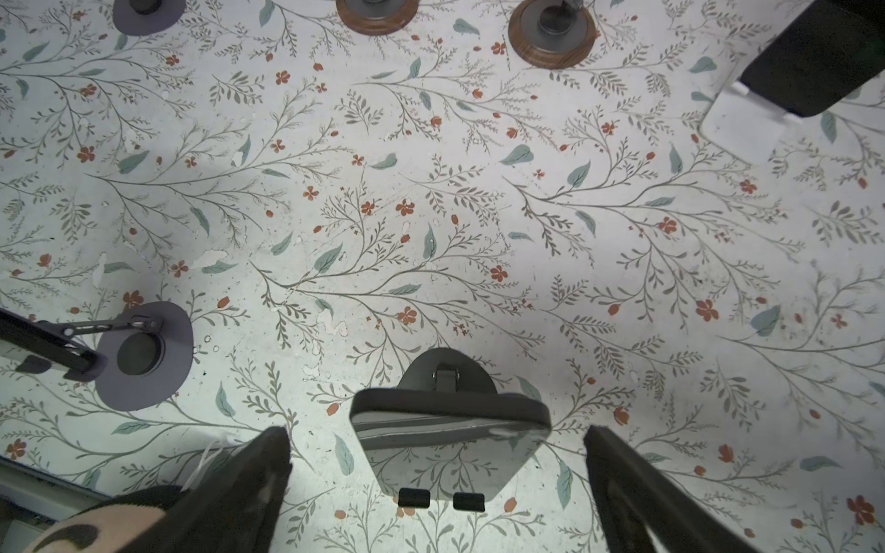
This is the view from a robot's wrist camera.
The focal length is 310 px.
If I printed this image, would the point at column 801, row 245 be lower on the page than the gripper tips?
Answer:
no
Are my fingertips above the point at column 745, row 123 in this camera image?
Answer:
no
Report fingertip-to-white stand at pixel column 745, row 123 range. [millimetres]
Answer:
407
